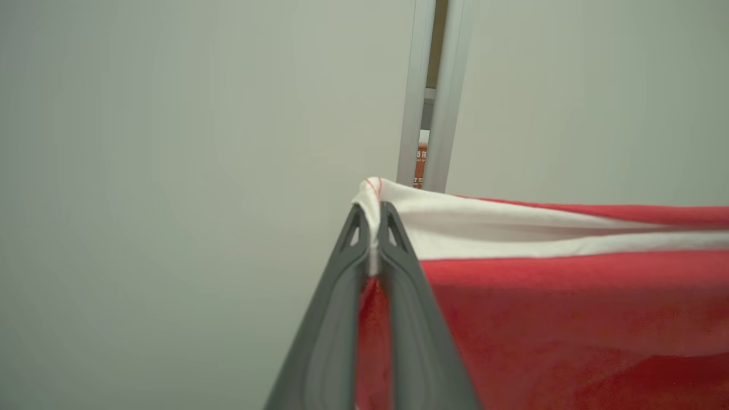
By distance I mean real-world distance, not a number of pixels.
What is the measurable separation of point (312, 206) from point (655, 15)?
2.238ft

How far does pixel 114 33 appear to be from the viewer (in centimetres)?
34.3

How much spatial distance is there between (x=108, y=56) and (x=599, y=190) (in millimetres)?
798

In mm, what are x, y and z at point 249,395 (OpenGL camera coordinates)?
(-214, -373, -504)

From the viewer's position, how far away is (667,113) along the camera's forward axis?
1.624ft

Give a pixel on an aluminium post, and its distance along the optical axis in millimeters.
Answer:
(450, 93), 430 millimeters

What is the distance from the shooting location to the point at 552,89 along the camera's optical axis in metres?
0.45

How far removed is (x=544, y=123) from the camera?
18.09 inches

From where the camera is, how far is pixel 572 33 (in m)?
0.44

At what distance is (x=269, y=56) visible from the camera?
1.247 feet

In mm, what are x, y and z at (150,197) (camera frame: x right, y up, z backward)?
(-312, -4, -397)

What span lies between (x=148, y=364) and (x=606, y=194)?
34.30 inches

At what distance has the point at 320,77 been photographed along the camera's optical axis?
1.301 feet

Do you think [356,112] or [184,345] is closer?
[356,112]

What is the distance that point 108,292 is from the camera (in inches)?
16.56

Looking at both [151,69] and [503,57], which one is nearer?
[151,69]

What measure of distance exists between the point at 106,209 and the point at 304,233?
28.8 cm

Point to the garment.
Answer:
(570, 295)
